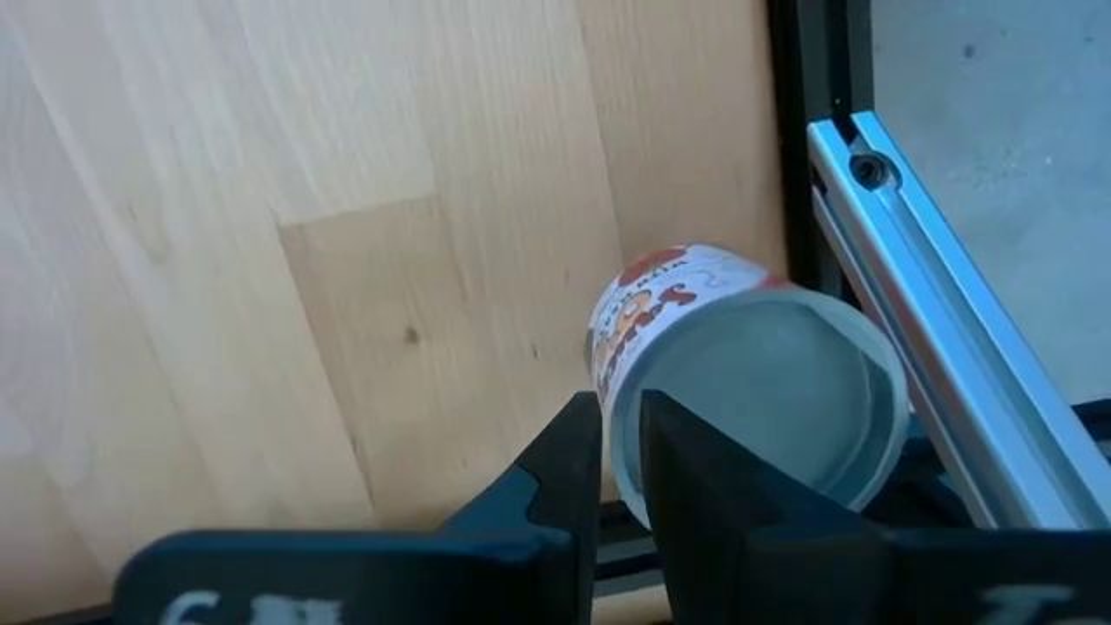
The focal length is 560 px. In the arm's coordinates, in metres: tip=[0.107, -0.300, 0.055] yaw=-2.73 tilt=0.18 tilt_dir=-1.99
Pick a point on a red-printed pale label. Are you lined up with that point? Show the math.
Red-printed pale label: pixel (650, 313)
Where the gripper would land: (567, 335)
Offset right in the image: about 0.012 m
Offset up in the image: about 0.017 m
Image right, in the arm's axes = (cos(yaw), sin(yaw)) = (cos(-2.73), sin(-2.73)) = (-0.916, -0.400)
Image up, in the arm's axes = (-sin(yaw), cos(yaw)) = (0.400, -0.916)
Move = offset right * image right + offset up * image up = 0.012 * (-0.916, -0.400) + 0.017 * (0.400, -0.916) = (-0.004, -0.020) m
Target = tip + move = (0.107, -0.300) + (-0.004, -0.020) = (0.103, -0.320) m
Length of the move = sqrt((-0.004)^2 + (-0.020)^2) = 0.02040 m
Lined up (within 0.02 m)? 0.02040 >= 0.02, so no
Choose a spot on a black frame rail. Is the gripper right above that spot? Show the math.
Black frame rail: pixel (801, 191)
Where the gripper would land: (567, 335)
Offset right in the image: about 0.068 m
Offset up in the image: about 0.042 m
Image right, in the arm's axes = (cos(yaw), sin(yaw)) = (cos(-2.73), sin(-2.73)) = (-0.916, -0.400)
Image up, in the arm's axes = (-sin(yaw), cos(yaw)) = (0.400, -0.916)
Move = offset right * image right + offset up * image up = 0.068 * (-0.916, -0.400) + 0.042 * (0.400, -0.916) = (-0.045, -0.066) m
Target = tip + move = (0.107, -0.300) + (-0.045, -0.066) = (0.062, -0.366) m
Length of the move = sqrt((-0.045)^2 + (-0.066)^2) = 0.080 m
Lined up (within 0.02 m)? 0.080 >= 0.02, so no
